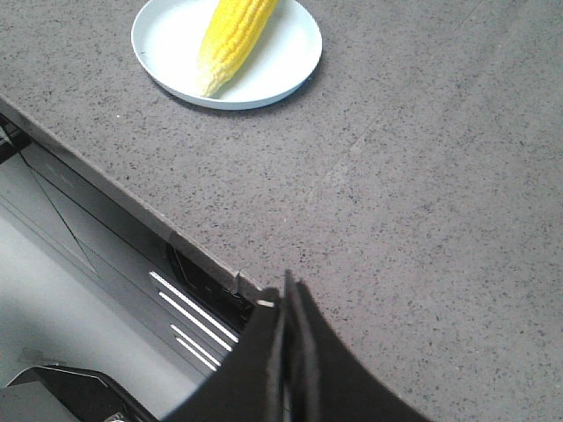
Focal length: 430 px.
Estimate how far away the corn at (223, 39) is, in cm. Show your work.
True size ≈ 4.3 cm
Opposite edges: (206, 30), (249, 53)
Size in the image = √((249 - 206)² + (53 - 30)²) = 49 px
Distance = focal length × true size / size in the image = 430 × 4.3 / 49 = 37.7 cm
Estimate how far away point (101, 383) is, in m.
1.014
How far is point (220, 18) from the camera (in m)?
0.396
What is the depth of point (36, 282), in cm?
111.8
